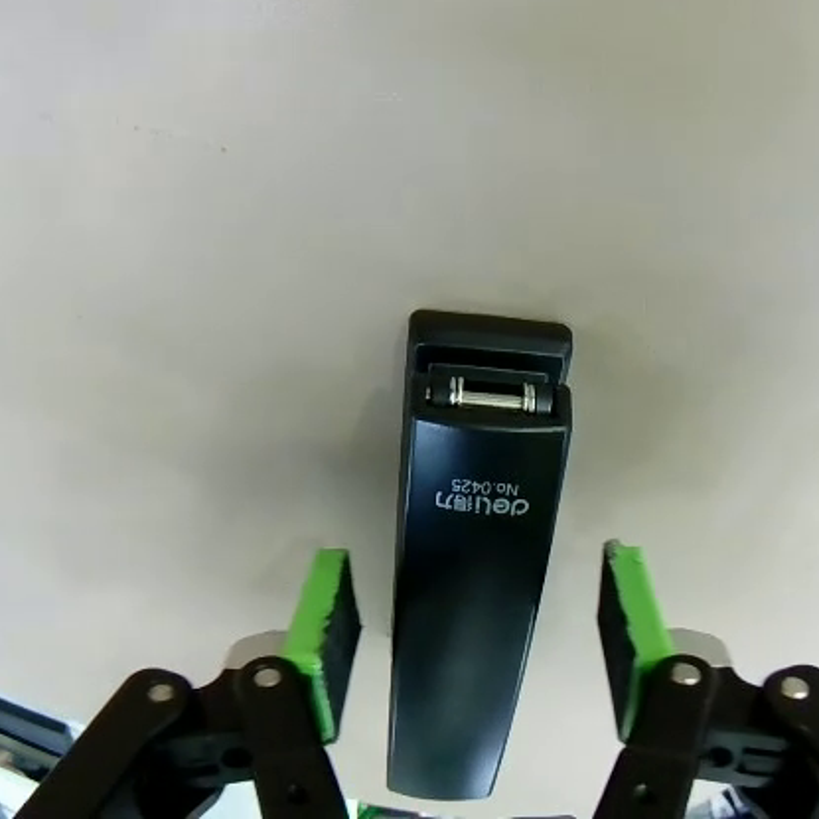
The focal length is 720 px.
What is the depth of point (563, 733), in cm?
24.0
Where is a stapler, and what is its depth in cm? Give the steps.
Position in the image: (474, 486)
Edge pixels: (395, 552), (547, 562)
Span in the image = √((547 - 395)² + (562 - 552)²) = 152 px
Actual span ≈ 2.8 cm
Distance from the camera = focal length · actual span / span in the image = 720 · 2.8 / 152 = 13.3 cm
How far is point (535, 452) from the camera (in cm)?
12.3
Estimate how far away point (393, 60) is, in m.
0.116
